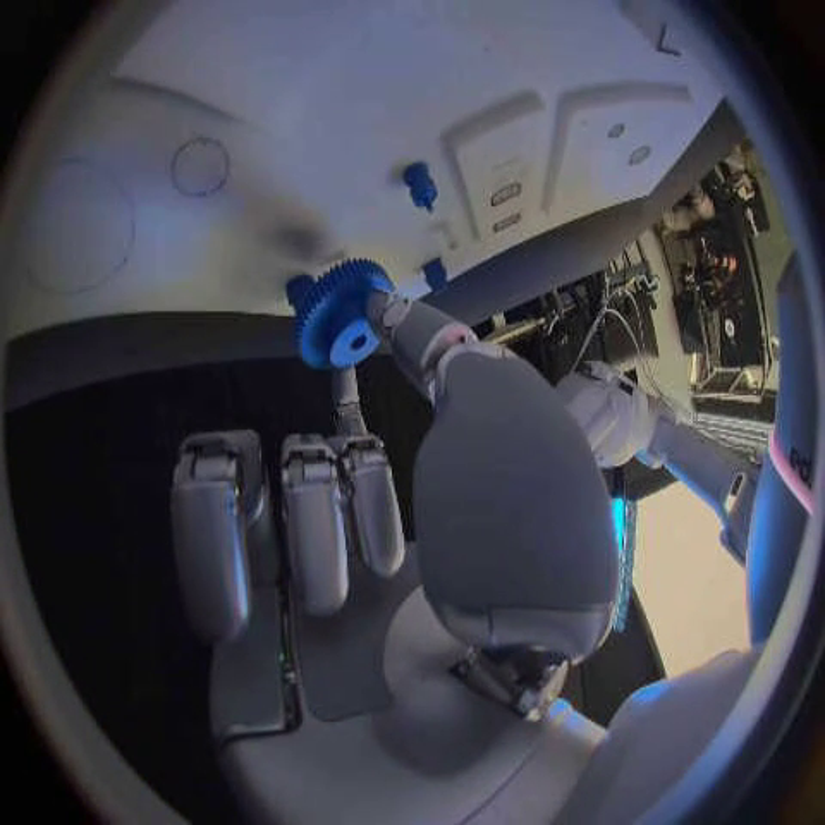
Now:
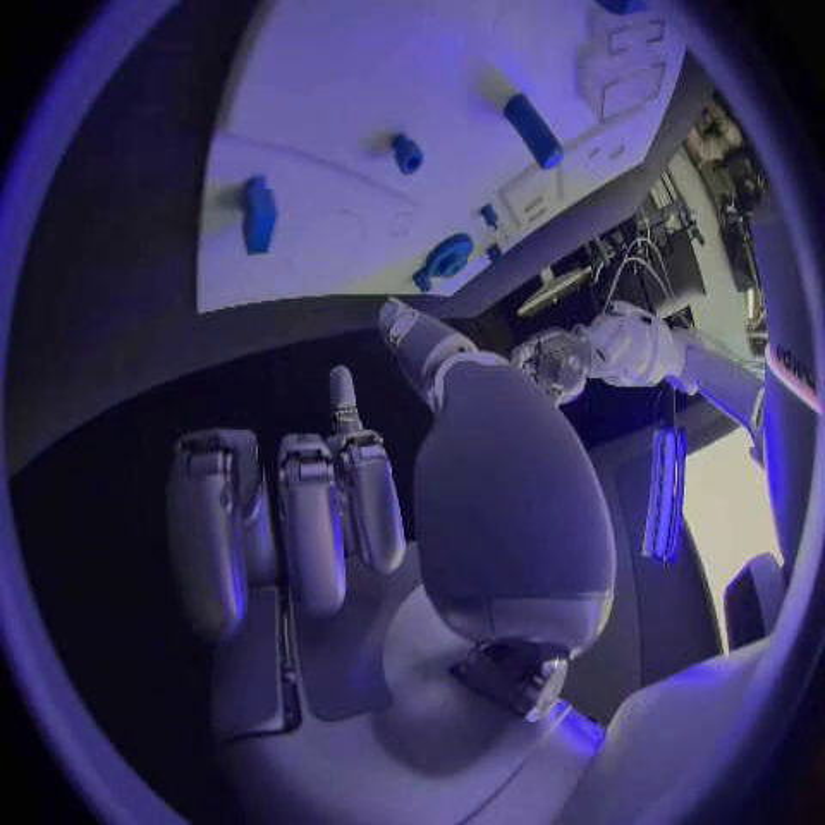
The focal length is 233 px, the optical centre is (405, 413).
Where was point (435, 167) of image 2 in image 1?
out of view
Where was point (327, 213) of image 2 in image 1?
out of view
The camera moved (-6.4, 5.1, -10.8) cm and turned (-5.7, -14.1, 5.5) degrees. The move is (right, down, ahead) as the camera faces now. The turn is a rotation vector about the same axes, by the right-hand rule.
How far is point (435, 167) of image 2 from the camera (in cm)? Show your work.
Same point in image 1: out of view, so can't triangulate
Depth by eye ≈ 12.1 cm
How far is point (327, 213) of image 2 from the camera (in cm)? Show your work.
Same point in image 1: out of view, so can't triangulate
Depth by eye ≈ 12.1 cm
